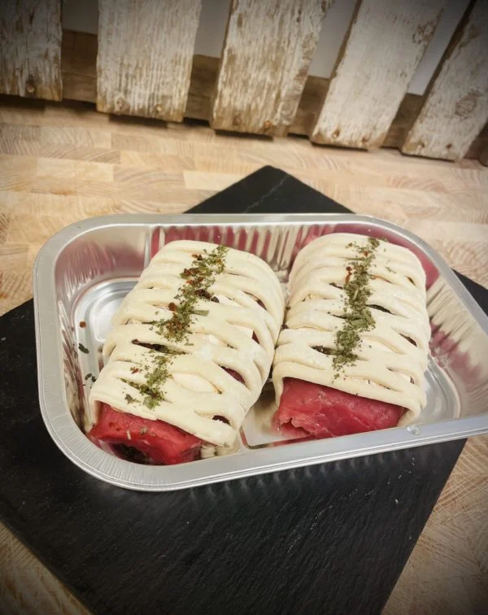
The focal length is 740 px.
Q1. between the pastry wrapped roll at (x=186, y=355) and the point at (x=372, y=291) which is further from camera
A1. My answer is the point at (x=372, y=291).

Q2. If I'm looking through this camera, how far away is the raw pork fillet at (x=331, y=411)?
A2. The depth is 38.2 cm.

Q3. How far does the point at (x=449, y=298) lie from the point of view of this shot?
A3. It's about 46.5 cm away.

Q4. What depth does the camera see the point at (x=269, y=492) at?
A4. Close to 36.0 cm.

Q5. What distance is there between the raw pork fillet at (x=331, y=411) and the pastry wrapped roll at (x=186, y=355)?
A5. That's roughly 8.2 cm.

